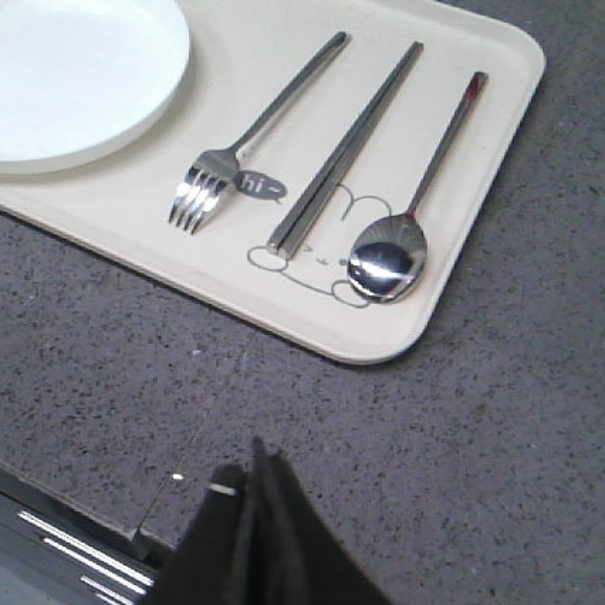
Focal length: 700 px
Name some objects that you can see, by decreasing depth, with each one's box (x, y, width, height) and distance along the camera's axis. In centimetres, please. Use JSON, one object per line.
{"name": "silver fork", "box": [168, 31, 181, 203], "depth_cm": 37.2}
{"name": "metal chopstick", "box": [267, 41, 156, 219], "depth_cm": 36.1}
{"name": "silver spoon", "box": [347, 71, 140, 231], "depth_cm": 34.6}

